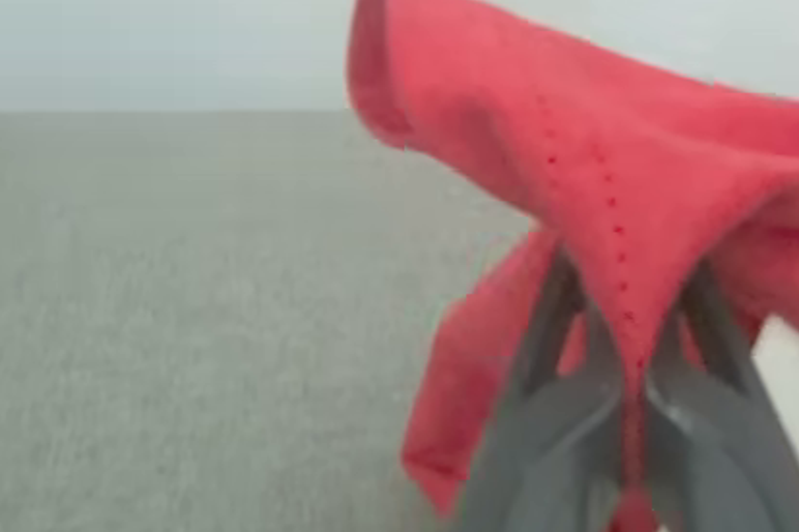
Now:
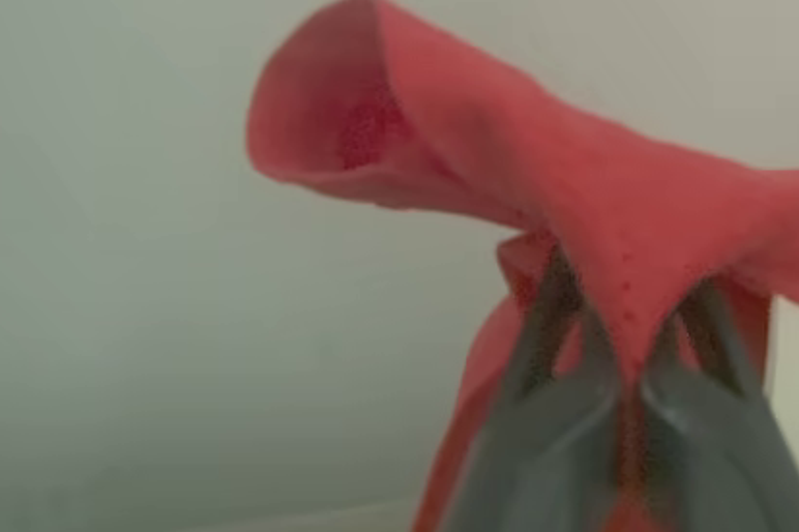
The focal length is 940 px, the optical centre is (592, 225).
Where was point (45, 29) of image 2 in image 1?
out of view
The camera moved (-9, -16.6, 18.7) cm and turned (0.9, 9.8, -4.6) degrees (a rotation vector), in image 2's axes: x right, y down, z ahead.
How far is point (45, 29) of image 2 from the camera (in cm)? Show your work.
Match in image 1: out of view, so can't triangulate
Depth by eye ≈ 29.5 cm
